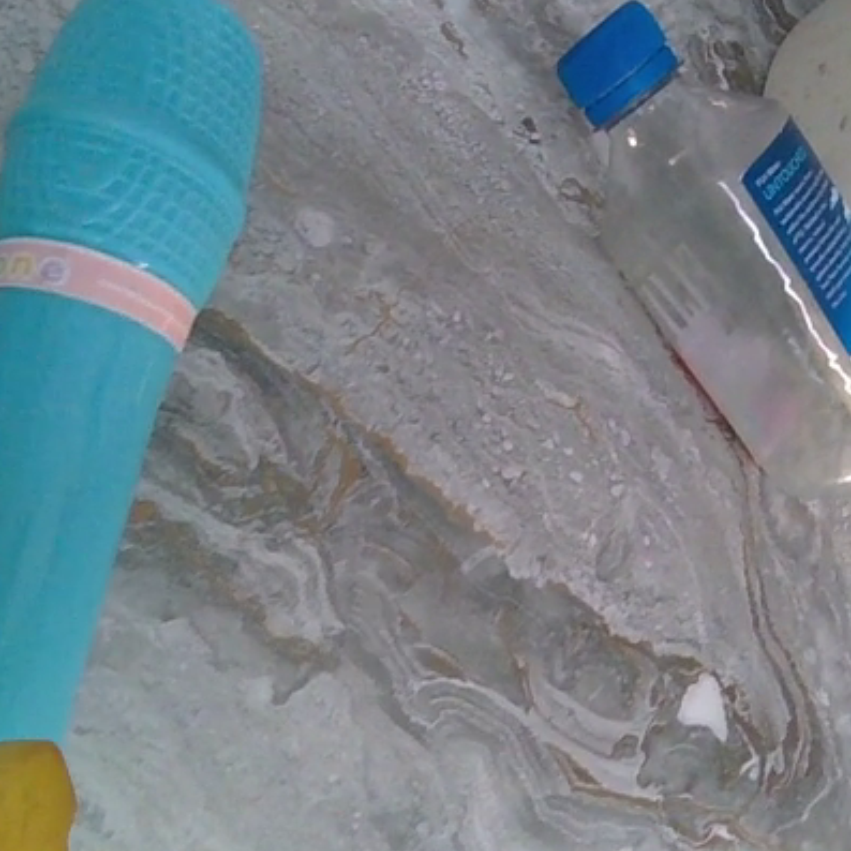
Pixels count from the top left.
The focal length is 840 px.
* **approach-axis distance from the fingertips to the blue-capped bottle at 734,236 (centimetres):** 16.1
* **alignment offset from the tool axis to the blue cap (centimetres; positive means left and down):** -3.6, -7.4
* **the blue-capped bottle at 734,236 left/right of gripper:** right
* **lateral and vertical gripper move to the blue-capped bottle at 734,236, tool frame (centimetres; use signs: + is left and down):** -6.6, -3.1
